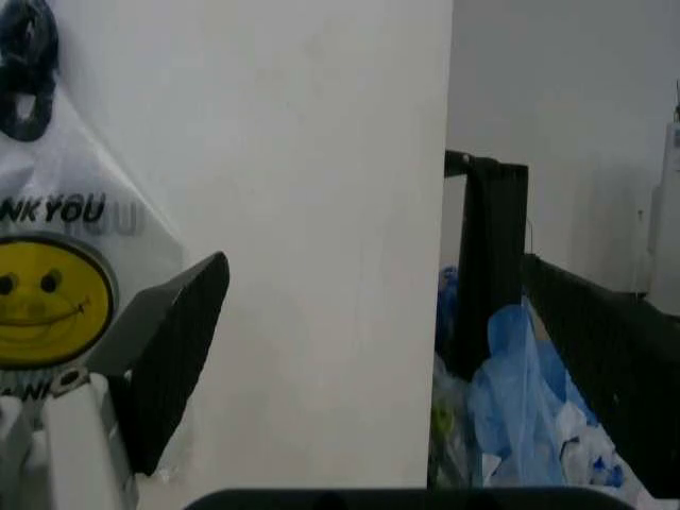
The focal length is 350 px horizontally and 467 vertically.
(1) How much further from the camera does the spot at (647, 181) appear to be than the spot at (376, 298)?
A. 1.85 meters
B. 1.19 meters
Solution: A
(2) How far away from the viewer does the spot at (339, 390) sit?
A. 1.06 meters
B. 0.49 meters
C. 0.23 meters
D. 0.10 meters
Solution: B
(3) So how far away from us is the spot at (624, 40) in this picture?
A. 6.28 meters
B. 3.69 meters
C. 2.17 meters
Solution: C
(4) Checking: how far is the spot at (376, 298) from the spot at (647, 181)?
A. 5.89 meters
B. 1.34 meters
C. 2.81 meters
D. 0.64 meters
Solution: C
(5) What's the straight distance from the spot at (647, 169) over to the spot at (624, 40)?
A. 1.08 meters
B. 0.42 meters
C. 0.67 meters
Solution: C
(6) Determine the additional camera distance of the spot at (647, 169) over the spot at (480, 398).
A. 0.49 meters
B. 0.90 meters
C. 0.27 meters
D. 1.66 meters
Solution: D
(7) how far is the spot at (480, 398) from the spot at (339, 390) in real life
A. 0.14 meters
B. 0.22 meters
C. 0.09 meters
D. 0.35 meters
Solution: D
